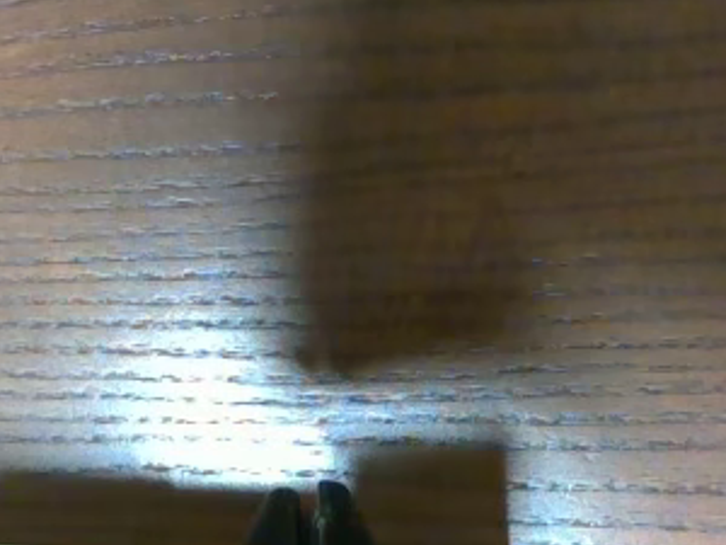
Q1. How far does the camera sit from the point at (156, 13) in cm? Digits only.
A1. 10.6

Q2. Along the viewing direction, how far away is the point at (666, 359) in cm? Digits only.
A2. 11.1

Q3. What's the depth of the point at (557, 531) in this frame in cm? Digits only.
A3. 11.7

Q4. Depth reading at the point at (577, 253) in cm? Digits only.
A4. 10.8

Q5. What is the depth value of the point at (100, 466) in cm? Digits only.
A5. 12.2

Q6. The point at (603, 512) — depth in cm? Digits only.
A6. 11.6

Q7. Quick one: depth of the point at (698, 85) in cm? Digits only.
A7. 10.3

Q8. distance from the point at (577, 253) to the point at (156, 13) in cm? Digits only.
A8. 6.6

